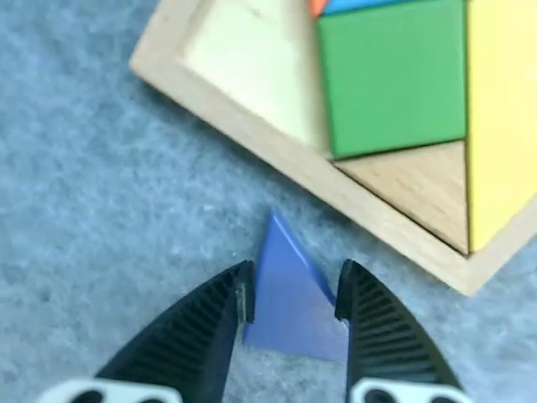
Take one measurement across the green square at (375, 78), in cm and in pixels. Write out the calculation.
Actual size ≈ 3.4 cm
Opposite edges: (325, 85), (464, 67)
Size in the image = √((464 − 325)² + (85 − 67)²) = 140 px
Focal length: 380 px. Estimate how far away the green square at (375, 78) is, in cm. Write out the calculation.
Distance from the camera = focal length × actual size / size in the image = 380 × 3.4 / 140 = 9.2 cm
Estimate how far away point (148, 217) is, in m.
0.12
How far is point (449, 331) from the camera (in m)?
0.13
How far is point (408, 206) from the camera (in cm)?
10.7
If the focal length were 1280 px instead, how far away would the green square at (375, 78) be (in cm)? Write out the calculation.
Distance from the camera = focal length × actual size / size in the image = 1280 × 3.4 / 140 = 31.1 cm
